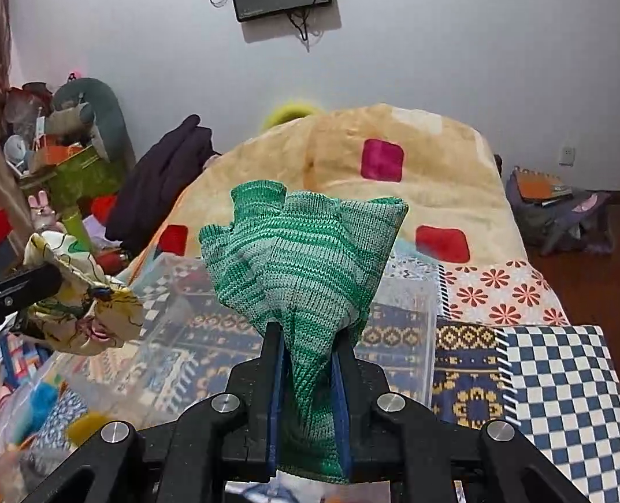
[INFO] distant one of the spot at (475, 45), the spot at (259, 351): spot at (475, 45)
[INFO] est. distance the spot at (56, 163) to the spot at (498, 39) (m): 2.02
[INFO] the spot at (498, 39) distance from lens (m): 1.14
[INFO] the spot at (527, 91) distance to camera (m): 1.24
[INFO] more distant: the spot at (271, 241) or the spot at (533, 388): spot at (533, 388)
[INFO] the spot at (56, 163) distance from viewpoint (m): 1.31
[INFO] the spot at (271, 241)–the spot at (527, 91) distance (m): 1.63
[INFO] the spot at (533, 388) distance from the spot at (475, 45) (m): 1.43
